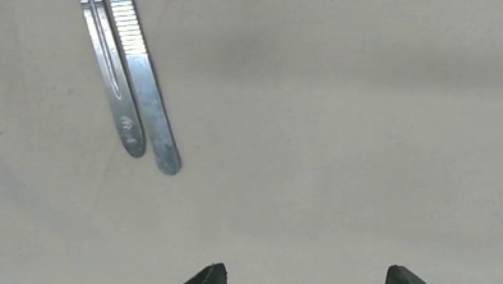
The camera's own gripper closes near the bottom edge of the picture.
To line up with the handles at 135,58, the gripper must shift left.
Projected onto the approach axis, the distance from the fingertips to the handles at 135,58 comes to 4.4 inches.
